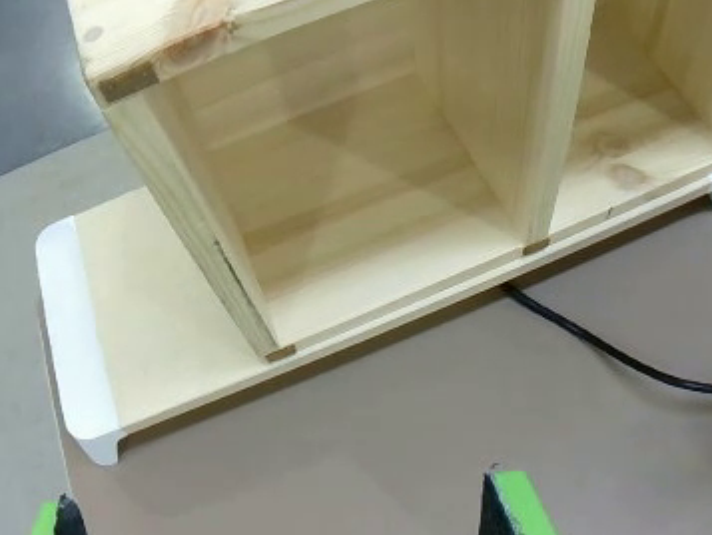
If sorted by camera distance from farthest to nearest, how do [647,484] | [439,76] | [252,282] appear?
[439,76] > [647,484] > [252,282]

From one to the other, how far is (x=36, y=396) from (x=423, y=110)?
102.8 centimetres

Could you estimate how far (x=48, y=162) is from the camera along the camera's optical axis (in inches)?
59.56

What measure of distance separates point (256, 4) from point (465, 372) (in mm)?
340

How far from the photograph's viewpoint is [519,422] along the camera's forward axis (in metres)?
0.50

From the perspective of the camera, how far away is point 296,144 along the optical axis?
549 mm

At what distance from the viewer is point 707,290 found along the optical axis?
52.8cm

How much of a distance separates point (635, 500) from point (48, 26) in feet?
5.97

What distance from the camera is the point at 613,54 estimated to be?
1.831 ft

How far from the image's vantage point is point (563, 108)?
381mm

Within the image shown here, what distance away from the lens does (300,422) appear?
20.48 inches

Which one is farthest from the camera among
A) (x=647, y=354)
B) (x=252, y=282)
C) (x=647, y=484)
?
(x=647, y=354)

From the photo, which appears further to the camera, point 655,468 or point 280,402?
point 280,402

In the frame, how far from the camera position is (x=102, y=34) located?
25.9cm

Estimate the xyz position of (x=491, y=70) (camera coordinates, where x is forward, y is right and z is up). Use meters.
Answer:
(0.431, 0.084, 0.121)

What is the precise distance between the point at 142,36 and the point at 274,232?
0.27 meters

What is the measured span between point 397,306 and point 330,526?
0.16 metres

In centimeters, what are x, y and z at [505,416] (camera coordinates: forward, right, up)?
(50.4, 10.8, -10.6)

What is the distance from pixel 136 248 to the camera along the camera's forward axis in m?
0.56

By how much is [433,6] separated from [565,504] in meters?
0.36

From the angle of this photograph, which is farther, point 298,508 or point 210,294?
point 210,294

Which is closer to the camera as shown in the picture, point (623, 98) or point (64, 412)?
point (64, 412)

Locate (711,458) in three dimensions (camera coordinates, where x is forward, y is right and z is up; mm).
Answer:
(469, 259, -135)
